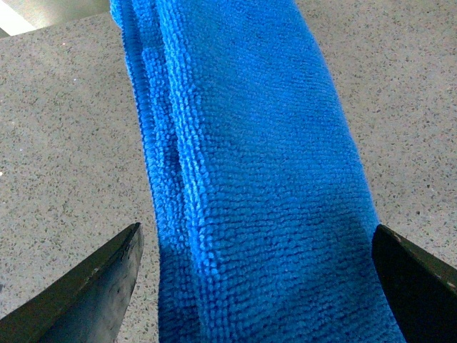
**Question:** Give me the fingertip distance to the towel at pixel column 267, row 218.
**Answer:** The towel at pixel column 267, row 218 is 1.7 cm away.

